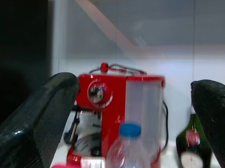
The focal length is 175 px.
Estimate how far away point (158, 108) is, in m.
0.45
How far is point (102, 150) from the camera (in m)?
0.44
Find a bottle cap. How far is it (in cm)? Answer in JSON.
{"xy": [130, 131], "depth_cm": 22.9}
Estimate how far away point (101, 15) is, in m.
0.72
